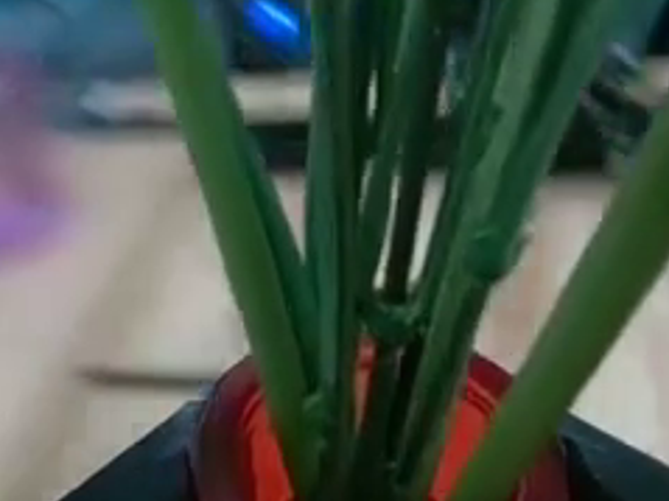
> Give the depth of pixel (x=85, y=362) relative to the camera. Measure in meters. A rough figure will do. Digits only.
0.51
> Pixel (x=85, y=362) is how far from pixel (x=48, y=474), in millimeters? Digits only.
89
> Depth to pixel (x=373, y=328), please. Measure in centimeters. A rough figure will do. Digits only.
8
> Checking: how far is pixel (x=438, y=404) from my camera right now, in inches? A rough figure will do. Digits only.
3
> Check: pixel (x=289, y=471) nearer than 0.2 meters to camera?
Yes
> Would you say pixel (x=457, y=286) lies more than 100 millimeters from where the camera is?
No
